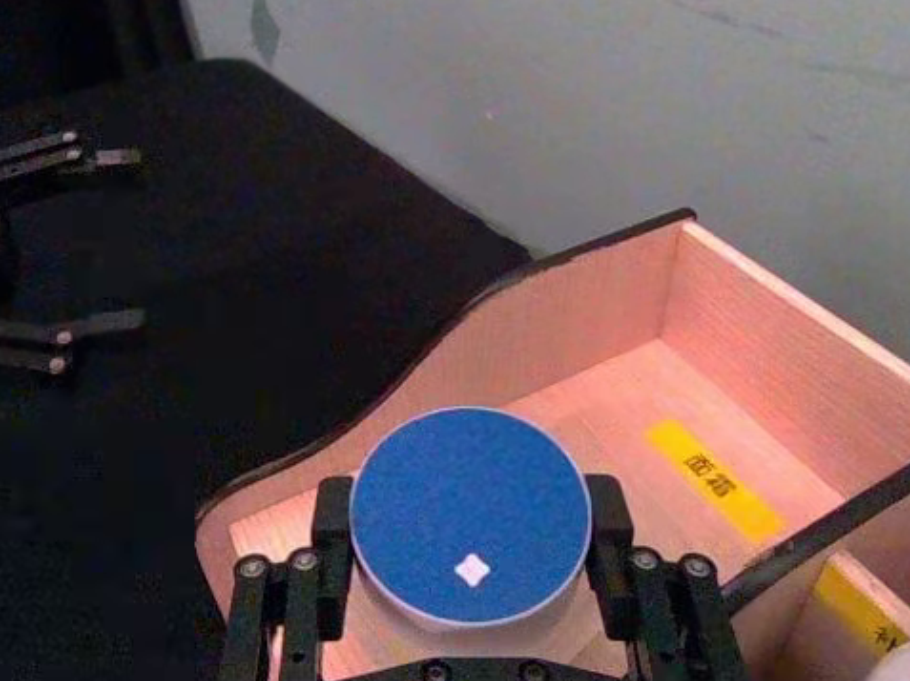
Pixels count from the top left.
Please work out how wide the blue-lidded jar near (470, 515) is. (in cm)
About 5 cm
